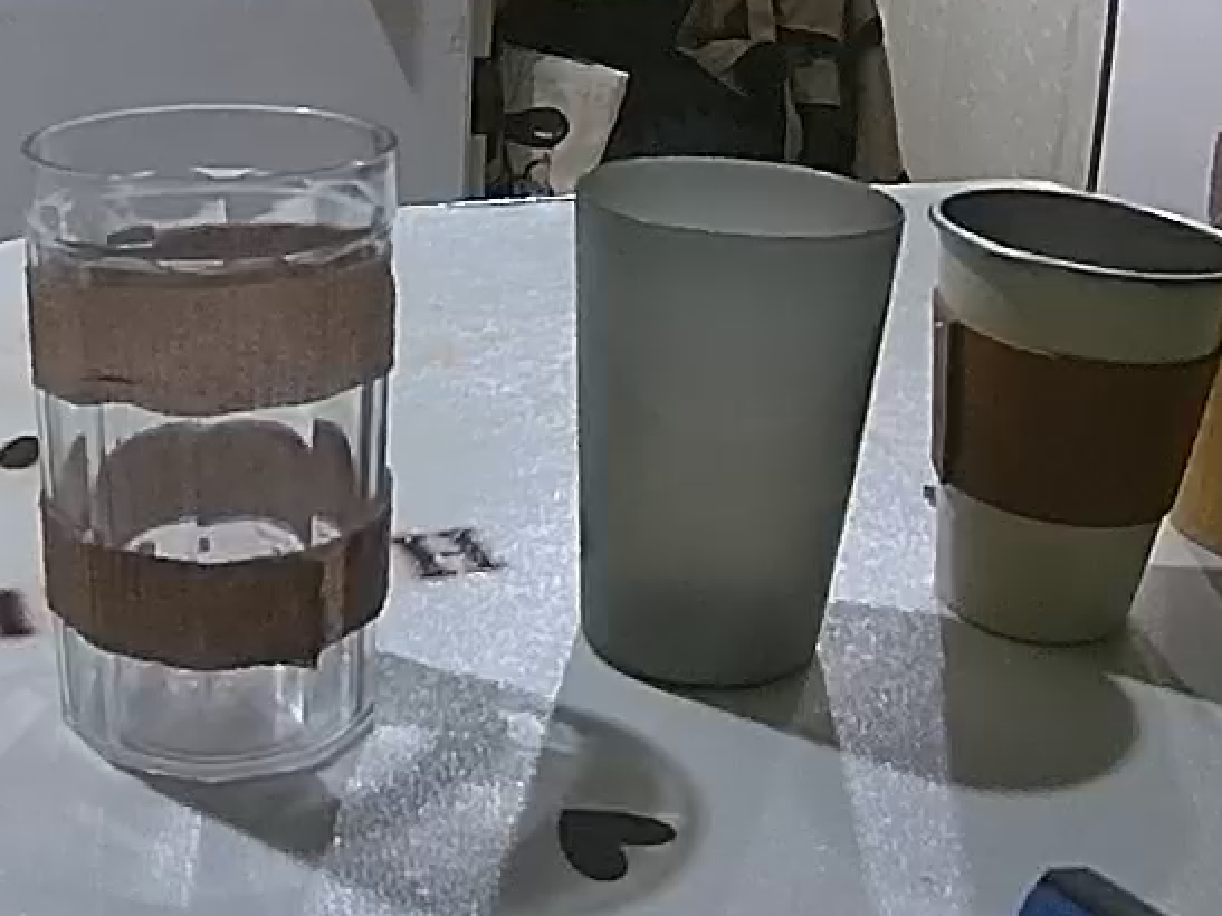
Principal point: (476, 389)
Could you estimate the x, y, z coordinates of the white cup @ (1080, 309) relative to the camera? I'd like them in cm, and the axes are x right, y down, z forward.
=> (14.4, -4.2, 36.6)
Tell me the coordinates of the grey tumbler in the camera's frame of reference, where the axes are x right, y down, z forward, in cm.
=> (5.7, -4.2, 34.5)
